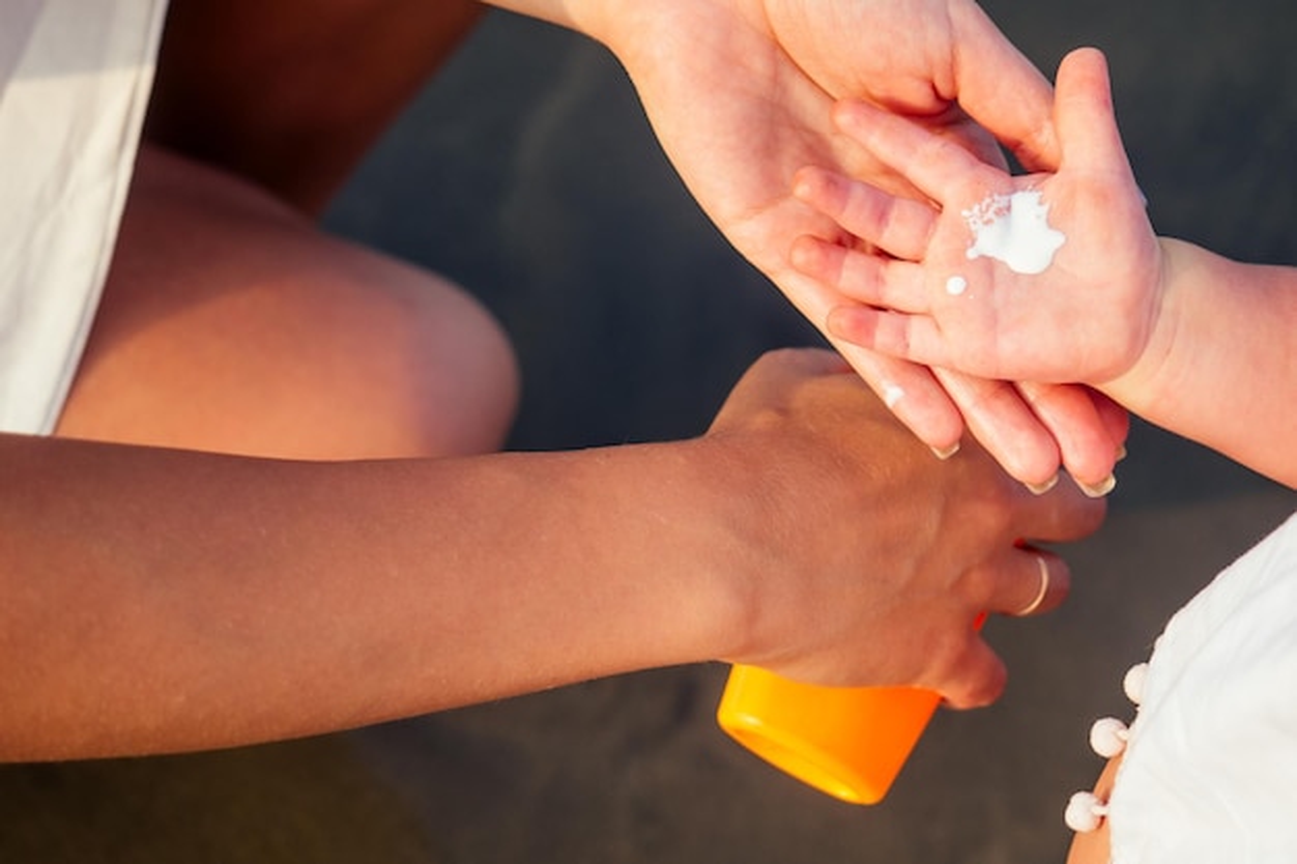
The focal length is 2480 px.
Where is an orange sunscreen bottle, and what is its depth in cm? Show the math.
Location: (827, 730)
Edge pixels: (717, 711), (916, 742)
Apparent span = √((916 − 717)² + (742 − 711)²) = 201 px
Actual span ≈ 5.8 cm
Distance = focal length × actual span ÷ apparent span = 2480 × 5.8 ÷ 201 = 71.6 cm
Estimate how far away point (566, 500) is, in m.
0.665
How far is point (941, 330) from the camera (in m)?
0.662
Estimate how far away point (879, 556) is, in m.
0.697
